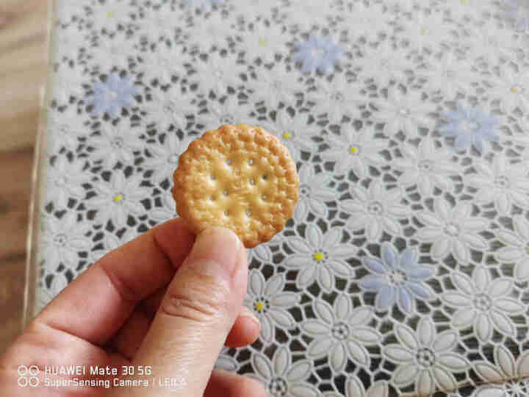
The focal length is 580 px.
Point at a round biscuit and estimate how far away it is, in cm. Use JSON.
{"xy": [237, 183], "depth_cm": 18.9}
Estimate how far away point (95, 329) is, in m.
0.201
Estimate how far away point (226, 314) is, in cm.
17.3
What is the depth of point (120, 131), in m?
0.241
